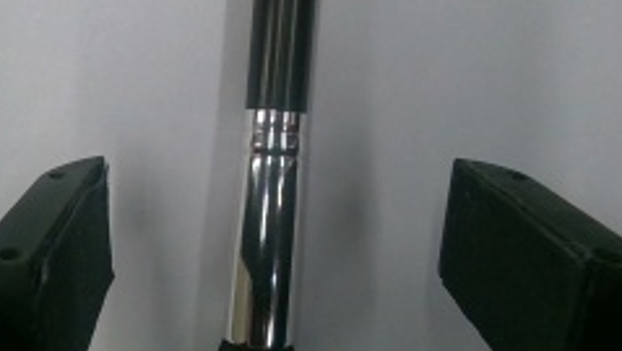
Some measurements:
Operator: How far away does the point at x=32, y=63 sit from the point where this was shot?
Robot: 110mm
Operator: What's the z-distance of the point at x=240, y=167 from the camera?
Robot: 112mm
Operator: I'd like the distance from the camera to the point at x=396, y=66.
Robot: 123mm
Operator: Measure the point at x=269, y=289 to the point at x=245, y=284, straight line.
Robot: 5mm
